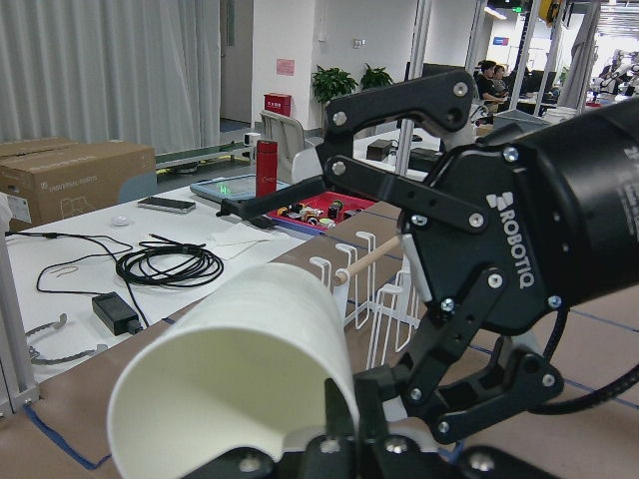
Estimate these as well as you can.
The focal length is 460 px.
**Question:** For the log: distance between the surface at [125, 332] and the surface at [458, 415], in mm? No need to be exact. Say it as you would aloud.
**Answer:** seven hundred forty-eight millimetres

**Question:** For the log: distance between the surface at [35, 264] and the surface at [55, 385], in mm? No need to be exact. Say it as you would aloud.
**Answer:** five hundred fifty-five millimetres

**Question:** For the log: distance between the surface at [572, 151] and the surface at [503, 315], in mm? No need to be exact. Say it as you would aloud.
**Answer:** seventy-one millimetres

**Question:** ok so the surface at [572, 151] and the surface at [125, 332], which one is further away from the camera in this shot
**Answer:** the surface at [125, 332]

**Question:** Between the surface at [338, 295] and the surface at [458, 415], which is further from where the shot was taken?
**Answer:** the surface at [338, 295]

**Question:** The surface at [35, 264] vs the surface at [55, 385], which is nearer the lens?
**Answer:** the surface at [55, 385]

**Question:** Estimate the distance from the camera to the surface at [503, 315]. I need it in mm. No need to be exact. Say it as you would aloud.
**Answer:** one hundred ninety-four millimetres

